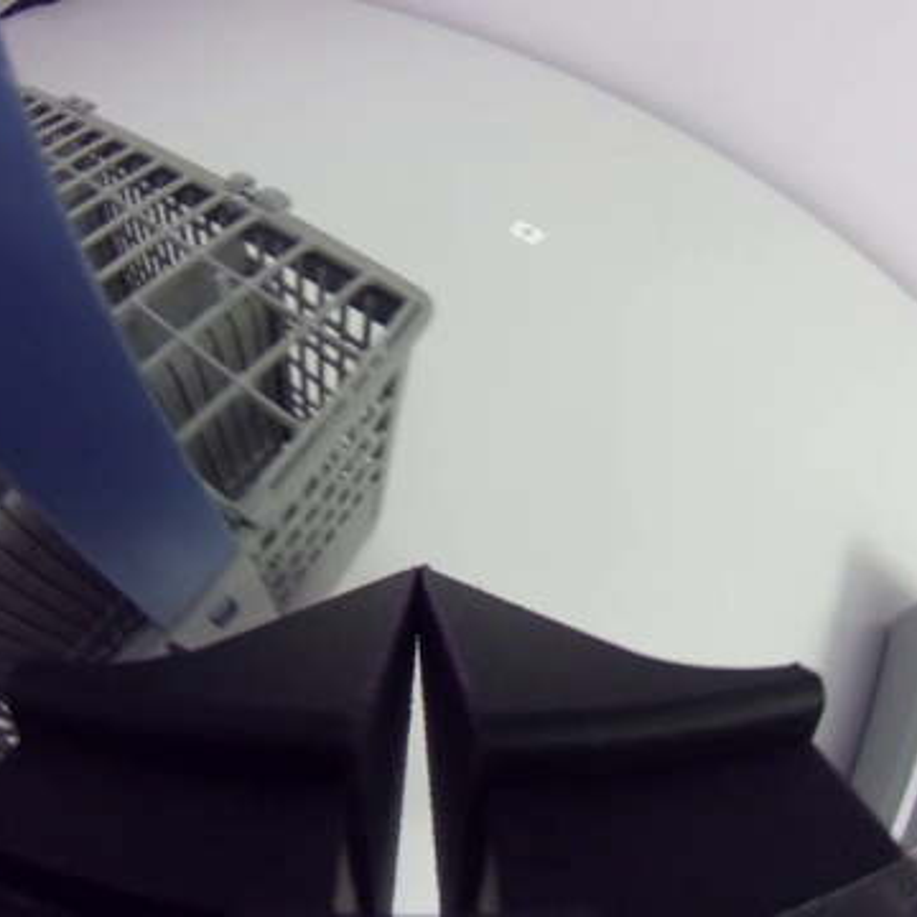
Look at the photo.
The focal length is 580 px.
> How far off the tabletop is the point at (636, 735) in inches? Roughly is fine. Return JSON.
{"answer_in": 7}
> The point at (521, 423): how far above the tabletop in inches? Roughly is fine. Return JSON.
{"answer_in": 0}
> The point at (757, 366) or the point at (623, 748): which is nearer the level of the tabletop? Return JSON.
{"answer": "point at (757, 366)"}
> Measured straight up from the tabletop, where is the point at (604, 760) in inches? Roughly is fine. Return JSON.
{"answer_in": 6}
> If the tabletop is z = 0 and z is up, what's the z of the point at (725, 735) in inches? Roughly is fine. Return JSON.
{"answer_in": 7}
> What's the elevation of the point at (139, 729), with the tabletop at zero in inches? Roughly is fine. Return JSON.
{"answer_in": 6}
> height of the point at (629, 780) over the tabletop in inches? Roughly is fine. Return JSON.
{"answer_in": 6}
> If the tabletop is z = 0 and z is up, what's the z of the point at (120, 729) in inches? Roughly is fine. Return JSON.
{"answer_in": 6}
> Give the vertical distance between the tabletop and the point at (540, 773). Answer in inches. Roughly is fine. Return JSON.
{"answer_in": 6}
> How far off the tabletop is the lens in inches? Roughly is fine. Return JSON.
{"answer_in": 8}
